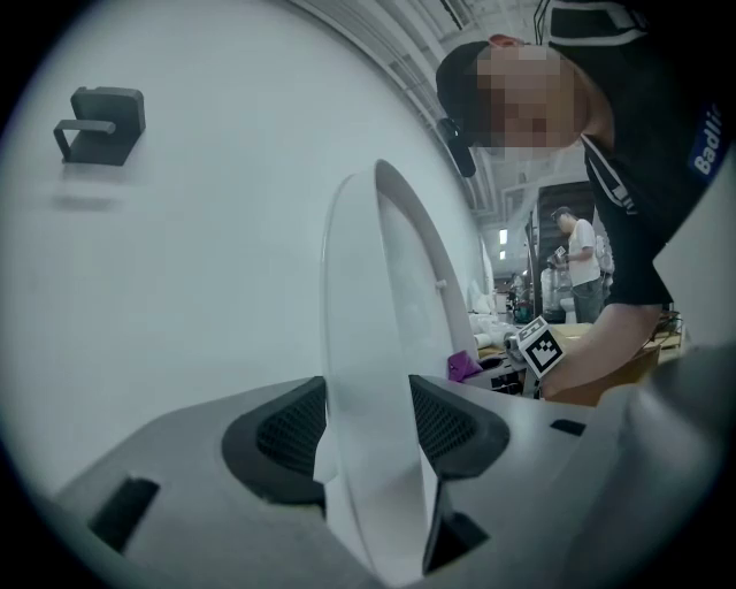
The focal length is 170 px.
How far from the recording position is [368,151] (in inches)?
23.16

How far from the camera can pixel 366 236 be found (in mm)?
110

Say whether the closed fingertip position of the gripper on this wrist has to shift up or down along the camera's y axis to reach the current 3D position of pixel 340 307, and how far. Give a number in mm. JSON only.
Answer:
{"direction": "up", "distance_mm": 45}

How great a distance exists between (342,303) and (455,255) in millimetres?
1652

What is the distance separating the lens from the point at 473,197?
7.760 feet

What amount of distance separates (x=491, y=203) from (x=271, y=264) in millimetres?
3576

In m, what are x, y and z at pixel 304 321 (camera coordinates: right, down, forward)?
(-0.139, 0.059, 0.361)

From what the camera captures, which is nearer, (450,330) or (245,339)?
(245,339)

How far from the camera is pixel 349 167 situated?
0.499 metres

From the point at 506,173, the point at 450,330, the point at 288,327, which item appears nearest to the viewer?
the point at 288,327

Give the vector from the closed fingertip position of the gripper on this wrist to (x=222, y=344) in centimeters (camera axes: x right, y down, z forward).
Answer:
(-25.3, 3.1, 12.6)

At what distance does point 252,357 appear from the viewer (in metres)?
0.272

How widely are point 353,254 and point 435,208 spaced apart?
1301 mm

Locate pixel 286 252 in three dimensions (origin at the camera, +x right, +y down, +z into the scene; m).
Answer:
(-0.171, -0.088, 0.339)

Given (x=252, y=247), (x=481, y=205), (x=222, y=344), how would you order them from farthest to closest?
(x=481, y=205)
(x=252, y=247)
(x=222, y=344)

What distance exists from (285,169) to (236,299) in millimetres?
314

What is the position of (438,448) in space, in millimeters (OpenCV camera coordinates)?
(33, 73, 63)

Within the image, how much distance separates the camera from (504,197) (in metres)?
2.297

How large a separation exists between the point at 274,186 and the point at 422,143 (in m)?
1.497

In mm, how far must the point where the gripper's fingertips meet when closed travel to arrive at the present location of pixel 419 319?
116

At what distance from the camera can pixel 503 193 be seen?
221.9 centimetres

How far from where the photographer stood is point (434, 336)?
240 millimetres

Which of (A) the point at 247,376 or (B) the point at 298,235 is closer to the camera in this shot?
(A) the point at 247,376

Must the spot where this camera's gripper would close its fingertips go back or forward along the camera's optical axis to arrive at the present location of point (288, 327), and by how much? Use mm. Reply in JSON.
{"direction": "forward", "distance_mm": 222}

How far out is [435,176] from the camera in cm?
126.9

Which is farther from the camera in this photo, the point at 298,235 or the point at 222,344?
the point at 298,235

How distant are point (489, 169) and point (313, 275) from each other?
2691mm
